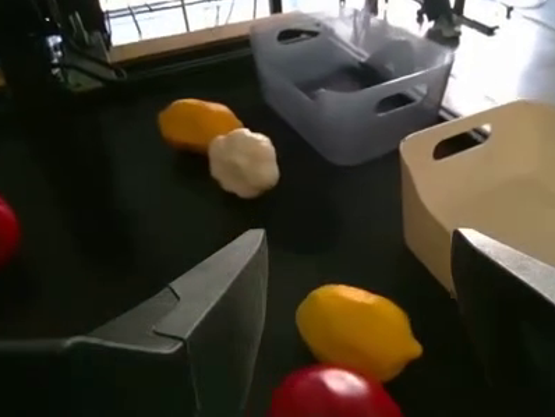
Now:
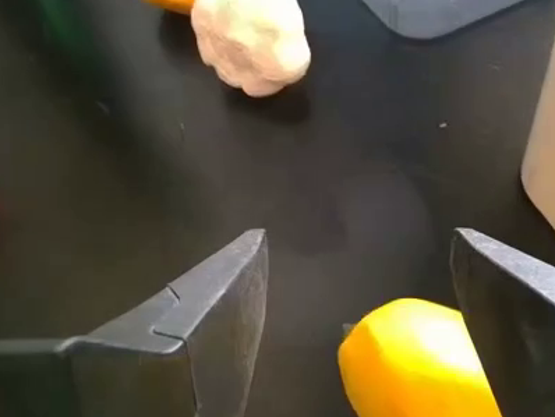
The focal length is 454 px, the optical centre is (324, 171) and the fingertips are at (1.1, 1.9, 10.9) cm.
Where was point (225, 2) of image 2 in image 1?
[228, 141]
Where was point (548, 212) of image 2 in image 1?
[422, 258]
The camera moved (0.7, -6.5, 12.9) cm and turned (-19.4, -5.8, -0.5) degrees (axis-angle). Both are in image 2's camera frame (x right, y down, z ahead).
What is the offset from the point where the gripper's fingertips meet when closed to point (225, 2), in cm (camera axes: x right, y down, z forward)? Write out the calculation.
Match in image 1: (228, 141)
Lens distortion: small
Without the rotation = (228, 141) rotated by (19.4, 5.8, 0.5) degrees = (271, -22)
Disparity in x = 271 - 225 = 46 px
Pixels from centre = 271 - 324 = -53 px
Depth = (focal length · move right - pixels from centre · move ahead) / disparity = (454 · 0.7 - (-53) · 12.9) / 46 = (317.8 - (-683.7)) / 46 = 1001.5 / 46 = 21.8 cm
Right of the camera = (x - centre x) · depth / focal length = (225 - 324) · 21.8 / 454 = -4.8 cm
Down from the camera = (y - centre y) · depth / focal length = (2 - 171) · 21.8 / 454 = -8.1 cm
From the fingertips = (right, down, depth) - fingertips = (-4.8, -8.1, 21.8) - (1.1, 1.9, 10.9) = (-5.9, -10.0, 10.9) cm
Is that point where the fingertips would close? no
